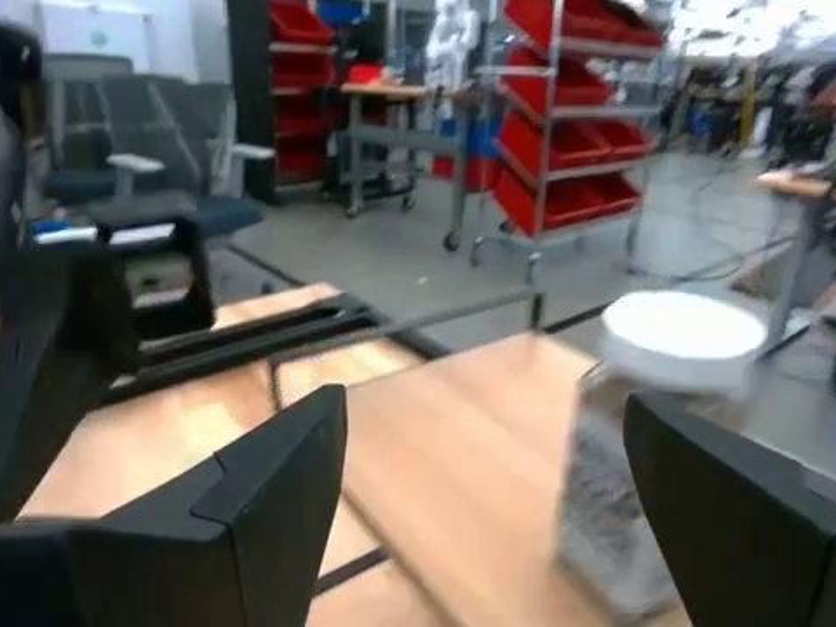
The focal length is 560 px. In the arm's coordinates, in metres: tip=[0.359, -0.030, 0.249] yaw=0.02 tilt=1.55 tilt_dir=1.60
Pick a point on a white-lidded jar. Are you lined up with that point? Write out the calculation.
White-lidded jar: pixel (683, 340)
Going straight down, the gripper lands: below the image
Offset right in the image ≈ 0.061 m
Offset up in the image ≈ 0.054 m
Image right, in the arm's axes = (cos(yaw), sin(yaw)) = (cos(0.02), sin(0.02)) = (1.000, 0.020)
Image up, in the arm's axes = (-sin(yaw), cos(yaw)) = (-0.020, 1.000)
Move = offset right × image right + offset up × image up = 0.061 × (1.000, 0.020) + 0.054 × (-0.020, 1.000) = (0.060, 0.055) m
Goal = tip + move = (0.359, -0.030) + (0.060, 0.055) = (0.419, 0.025) m
Distance to move = √(0.060² + 0.055²) = 0.081 m
Lined up (within 0.02 m)? 0.081 ≥ 0.02, so no
